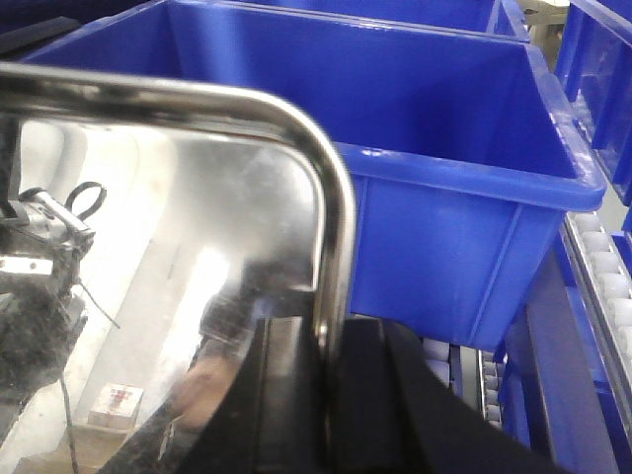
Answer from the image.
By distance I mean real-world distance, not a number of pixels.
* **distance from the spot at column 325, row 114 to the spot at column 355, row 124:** 44 mm
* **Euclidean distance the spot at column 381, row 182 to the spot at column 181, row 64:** 467 mm
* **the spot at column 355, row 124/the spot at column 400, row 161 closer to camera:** The spot at column 400, row 161
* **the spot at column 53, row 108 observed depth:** 135 mm
